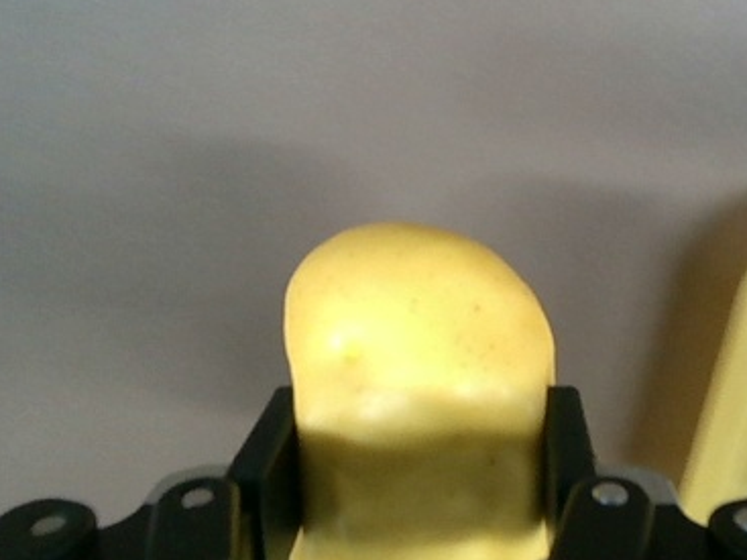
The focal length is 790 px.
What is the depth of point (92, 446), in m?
0.271
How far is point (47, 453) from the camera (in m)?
0.271
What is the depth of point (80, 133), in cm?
24.9
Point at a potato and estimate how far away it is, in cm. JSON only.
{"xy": [418, 341], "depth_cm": 13.3}
